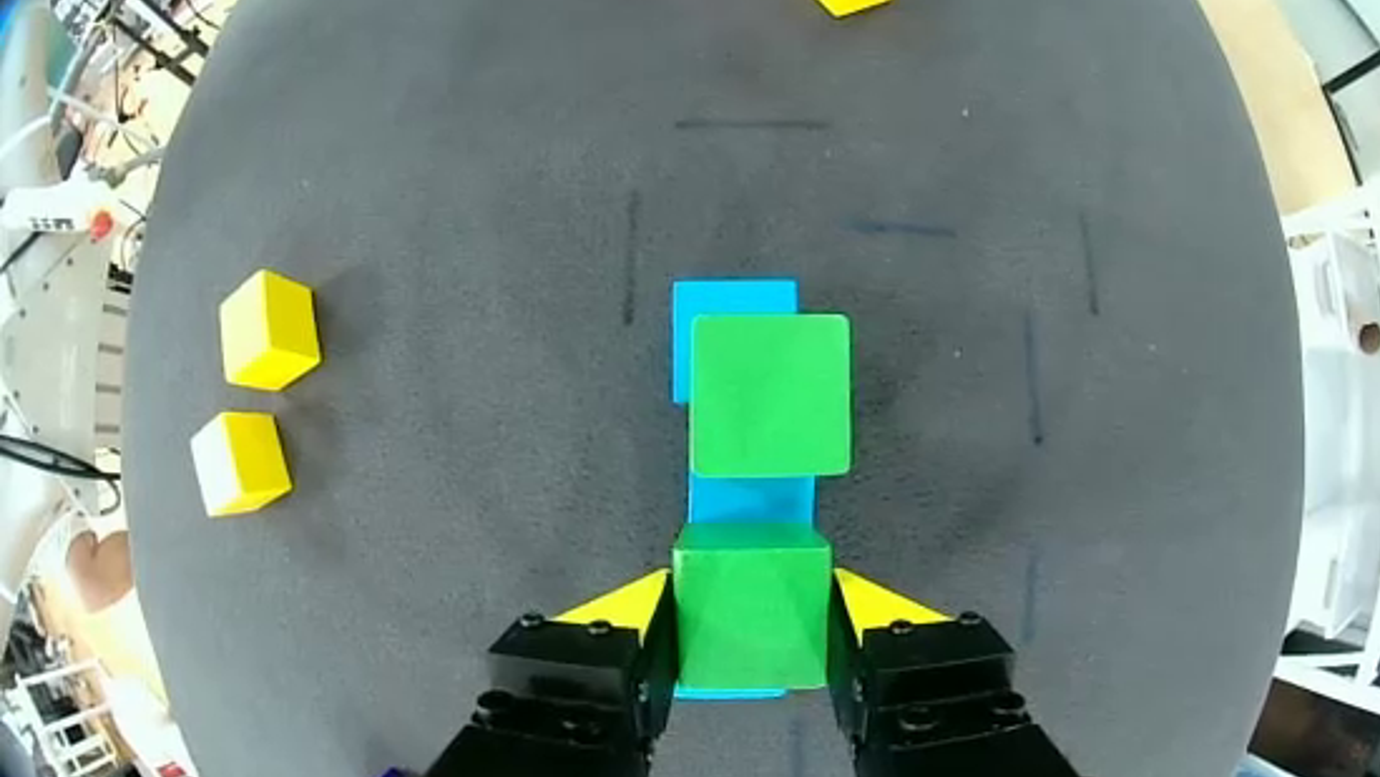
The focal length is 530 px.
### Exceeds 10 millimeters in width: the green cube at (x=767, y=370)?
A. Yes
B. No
A

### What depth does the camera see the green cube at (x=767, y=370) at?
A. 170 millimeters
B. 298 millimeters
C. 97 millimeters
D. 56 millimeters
C

